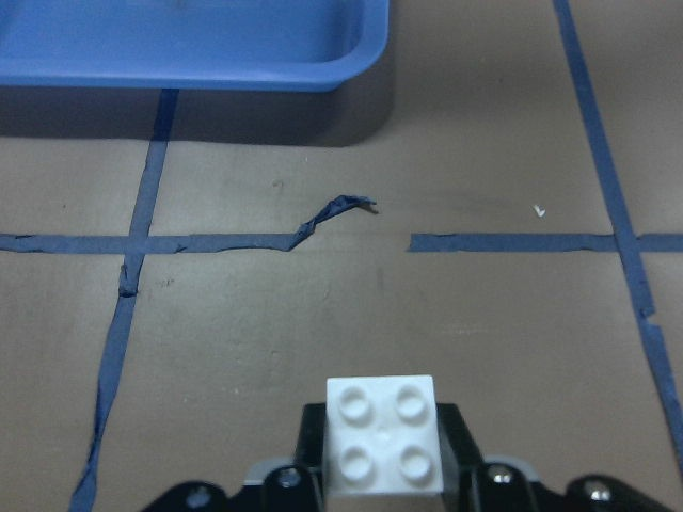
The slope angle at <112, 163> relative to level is 0 degrees.
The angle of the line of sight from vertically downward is 25 degrees.
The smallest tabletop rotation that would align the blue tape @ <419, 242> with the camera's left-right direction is 0 degrees.
